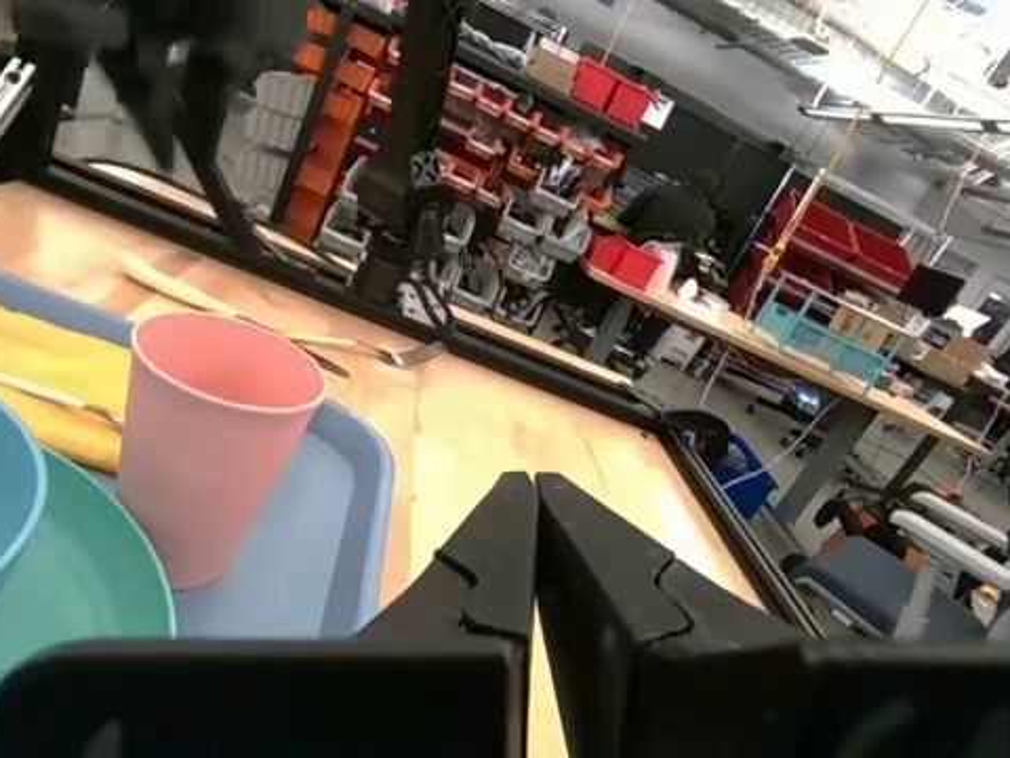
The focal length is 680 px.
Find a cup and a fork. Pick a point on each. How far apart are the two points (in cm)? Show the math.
Cup: pixel (232, 453), depth ~ 26.5 cm
Fork: pixel (405, 358), depth ~ 66.0 cm
Offset across the image ~ 6.1 cm
Depth offset = 66.0 - 26.5 = 39.5 cm
Total distance = sqrt(offset across the image**2 + depth offset**2) = sqrt(6.1**2 + 39.5**2) = 40.0 cm
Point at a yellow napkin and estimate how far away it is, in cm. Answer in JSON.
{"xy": [11, 344], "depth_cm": 39.5}
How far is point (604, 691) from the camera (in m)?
0.066
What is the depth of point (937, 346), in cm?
356.6
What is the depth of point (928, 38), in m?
3.953
